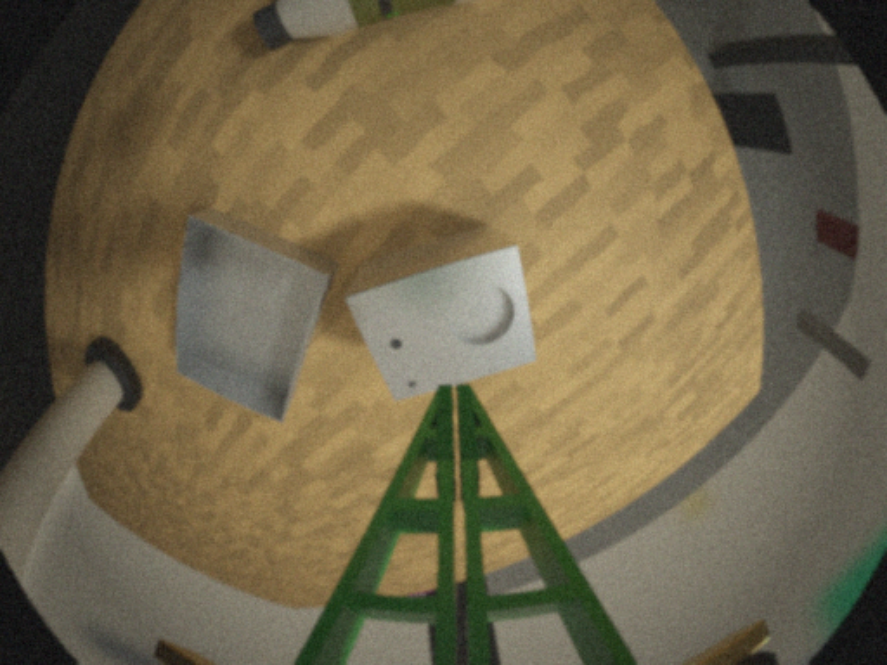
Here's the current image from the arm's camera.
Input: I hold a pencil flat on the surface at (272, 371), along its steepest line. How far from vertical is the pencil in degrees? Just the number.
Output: 90
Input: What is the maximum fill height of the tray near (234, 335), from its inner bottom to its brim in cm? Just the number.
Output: 2.5
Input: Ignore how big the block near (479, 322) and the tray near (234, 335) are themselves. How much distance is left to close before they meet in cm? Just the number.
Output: 1.4
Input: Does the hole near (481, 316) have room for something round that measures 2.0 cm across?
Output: Yep.
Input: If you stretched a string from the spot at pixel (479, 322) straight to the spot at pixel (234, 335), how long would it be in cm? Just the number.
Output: 18.0
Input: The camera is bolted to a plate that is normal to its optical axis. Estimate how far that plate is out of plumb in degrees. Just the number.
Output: 61
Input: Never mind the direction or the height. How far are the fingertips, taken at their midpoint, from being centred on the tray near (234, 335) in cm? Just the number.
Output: 13.4
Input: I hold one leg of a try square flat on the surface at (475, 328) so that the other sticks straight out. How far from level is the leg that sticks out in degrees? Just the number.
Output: 90
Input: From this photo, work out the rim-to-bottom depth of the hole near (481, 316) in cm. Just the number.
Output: 0.5
